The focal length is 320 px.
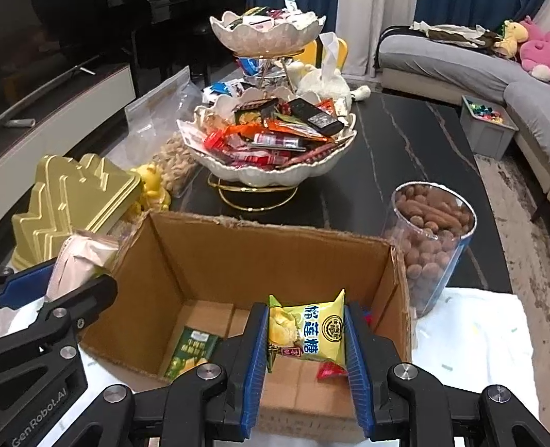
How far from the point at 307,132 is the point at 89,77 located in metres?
1.488

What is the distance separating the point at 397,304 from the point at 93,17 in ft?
6.303

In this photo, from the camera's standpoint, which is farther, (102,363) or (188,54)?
(188,54)

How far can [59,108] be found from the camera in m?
1.091

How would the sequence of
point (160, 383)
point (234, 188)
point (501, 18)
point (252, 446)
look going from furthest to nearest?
point (501, 18) → point (234, 188) → point (252, 446) → point (160, 383)

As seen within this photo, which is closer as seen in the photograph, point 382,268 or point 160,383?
point 160,383

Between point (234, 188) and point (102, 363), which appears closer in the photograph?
point (102, 363)

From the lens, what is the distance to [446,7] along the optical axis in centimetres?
171.9

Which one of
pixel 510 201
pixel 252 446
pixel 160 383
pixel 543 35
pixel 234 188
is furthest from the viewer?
pixel 543 35

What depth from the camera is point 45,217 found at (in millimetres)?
307

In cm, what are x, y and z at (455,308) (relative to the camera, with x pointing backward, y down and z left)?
(-35.6, 11.1, -23.4)

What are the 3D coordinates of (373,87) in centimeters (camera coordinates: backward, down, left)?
(-206.5, -98.2, -69.1)

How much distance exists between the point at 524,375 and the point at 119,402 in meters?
0.430

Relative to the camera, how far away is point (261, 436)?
0.885 feet

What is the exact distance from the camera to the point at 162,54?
1.625m

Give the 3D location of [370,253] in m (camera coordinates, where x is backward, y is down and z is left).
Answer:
(-0.264, 0.026, -0.082)

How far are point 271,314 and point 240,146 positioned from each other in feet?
1.314

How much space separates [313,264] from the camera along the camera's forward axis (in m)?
0.288

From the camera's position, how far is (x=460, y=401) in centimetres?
6.5

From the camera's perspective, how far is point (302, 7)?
78.55 inches

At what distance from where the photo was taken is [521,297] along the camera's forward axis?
2.552 feet

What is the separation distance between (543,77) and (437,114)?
4.529ft
